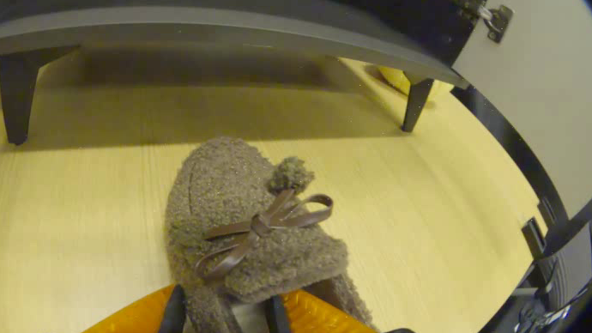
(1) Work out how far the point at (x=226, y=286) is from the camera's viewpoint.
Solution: 0.099 meters
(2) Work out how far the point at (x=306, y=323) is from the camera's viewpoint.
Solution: 0.088 meters
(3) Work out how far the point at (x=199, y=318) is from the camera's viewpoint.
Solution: 0.094 meters
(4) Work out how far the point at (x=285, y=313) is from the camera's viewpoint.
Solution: 0.094 meters
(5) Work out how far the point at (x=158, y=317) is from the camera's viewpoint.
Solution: 0.083 meters
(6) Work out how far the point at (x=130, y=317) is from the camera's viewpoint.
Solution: 0.076 meters
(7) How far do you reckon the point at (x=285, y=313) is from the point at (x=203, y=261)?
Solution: 0.042 meters
